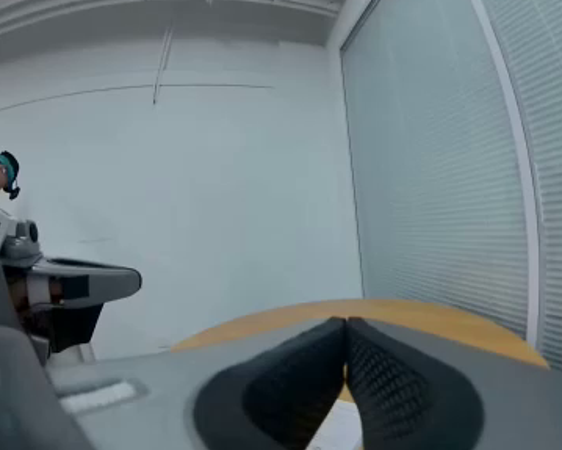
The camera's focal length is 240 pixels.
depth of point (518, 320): 0.449 m
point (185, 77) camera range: 1.616 m
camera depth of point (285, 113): 1.663 m
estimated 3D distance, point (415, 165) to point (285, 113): 1.121 m
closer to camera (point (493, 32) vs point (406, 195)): point (493, 32)
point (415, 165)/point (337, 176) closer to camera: point (415, 165)
